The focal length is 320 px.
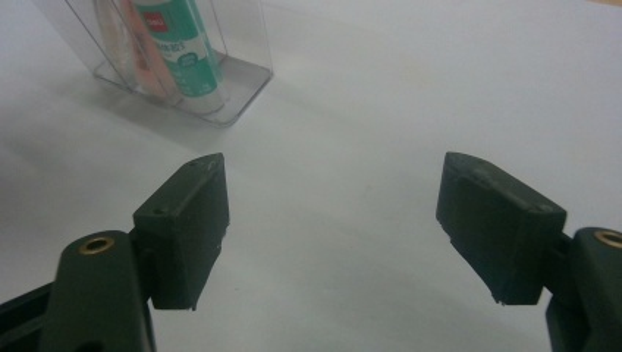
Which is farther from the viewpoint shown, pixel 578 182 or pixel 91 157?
pixel 91 157

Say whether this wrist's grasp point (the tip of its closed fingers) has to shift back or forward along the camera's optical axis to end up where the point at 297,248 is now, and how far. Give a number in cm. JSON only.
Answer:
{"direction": "forward", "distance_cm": 4.3}

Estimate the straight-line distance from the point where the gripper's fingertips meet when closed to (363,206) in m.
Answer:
0.057

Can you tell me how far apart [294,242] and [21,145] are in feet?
0.610

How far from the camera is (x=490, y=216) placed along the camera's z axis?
73 millimetres

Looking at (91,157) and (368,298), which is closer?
(368,298)

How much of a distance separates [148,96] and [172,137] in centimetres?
4.0

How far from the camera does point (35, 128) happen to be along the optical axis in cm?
20.6

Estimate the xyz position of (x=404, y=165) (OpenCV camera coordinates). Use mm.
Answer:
(52, -6, 178)

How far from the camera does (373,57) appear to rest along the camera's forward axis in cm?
22.8

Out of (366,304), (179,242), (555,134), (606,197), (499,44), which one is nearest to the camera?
(179,242)

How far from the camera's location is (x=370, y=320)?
13.6cm

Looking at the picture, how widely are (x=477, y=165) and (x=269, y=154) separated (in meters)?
0.125

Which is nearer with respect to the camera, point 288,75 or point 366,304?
point 366,304

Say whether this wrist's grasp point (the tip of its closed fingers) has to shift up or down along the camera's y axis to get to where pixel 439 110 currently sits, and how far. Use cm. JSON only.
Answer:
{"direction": "up", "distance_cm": 4.7}

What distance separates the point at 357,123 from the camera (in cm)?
19.6

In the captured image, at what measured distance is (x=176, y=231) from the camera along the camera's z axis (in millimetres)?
67

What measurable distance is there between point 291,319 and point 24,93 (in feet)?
0.807

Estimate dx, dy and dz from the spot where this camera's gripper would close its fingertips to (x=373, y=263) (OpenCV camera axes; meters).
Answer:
(0.021, 0.034, 0.037)

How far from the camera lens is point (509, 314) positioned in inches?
5.31

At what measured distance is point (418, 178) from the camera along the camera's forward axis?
0.173 meters

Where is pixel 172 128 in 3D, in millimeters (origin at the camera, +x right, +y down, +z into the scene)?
(-87, -30, 201)

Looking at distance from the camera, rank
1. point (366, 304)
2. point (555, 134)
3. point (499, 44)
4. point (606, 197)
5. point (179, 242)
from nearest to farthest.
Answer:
point (179, 242), point (366, 304), point (606, 197), point (555, 134), point (499, 44)

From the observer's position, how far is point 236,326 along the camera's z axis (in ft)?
0.450

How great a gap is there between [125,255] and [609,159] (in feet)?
0.756

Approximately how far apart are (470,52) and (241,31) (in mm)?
160

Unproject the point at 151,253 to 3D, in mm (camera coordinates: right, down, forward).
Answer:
(-34, 17, 68)
